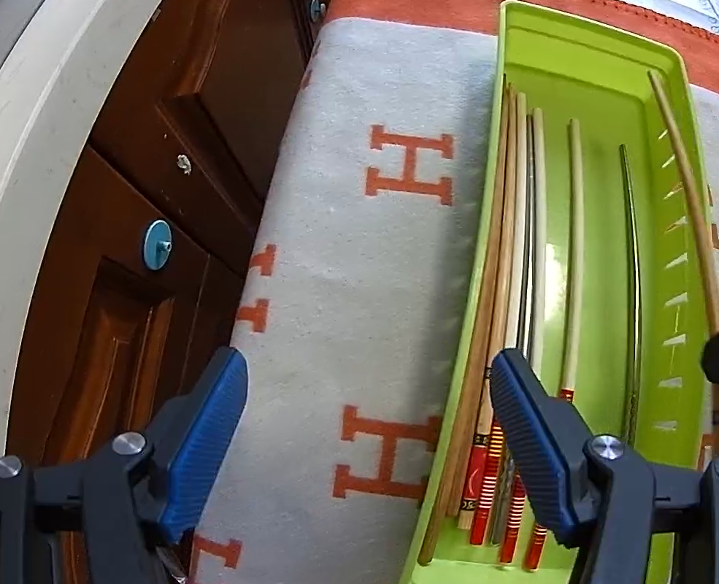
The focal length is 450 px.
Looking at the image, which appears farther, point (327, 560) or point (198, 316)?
point (198, 316)

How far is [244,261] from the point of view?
0.483 m

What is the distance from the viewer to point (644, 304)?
20.6 centimetres

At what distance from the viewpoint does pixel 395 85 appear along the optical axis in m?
0.248

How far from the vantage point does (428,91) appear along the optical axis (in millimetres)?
245

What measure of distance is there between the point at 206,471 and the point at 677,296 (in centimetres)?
21.7

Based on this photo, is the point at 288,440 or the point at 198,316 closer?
the point at 288,440

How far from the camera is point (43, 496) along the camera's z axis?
0.215 ft

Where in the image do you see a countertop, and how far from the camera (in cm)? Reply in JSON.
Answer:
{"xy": [47, 52], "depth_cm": 15.6}

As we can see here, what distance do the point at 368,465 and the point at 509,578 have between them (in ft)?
0.294

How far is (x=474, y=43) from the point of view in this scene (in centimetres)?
25.3

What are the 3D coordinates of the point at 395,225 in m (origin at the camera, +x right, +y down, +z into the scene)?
(0.018, -0.034, 0.227)

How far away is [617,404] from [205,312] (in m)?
0.351

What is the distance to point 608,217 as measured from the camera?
0.219 meters

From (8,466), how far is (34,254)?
13.5 centimetres

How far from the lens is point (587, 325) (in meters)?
0.207

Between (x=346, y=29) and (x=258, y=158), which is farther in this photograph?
(x=258, y=158)

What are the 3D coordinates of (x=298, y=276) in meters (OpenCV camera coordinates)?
(-0.031, -0.008, 0.223)
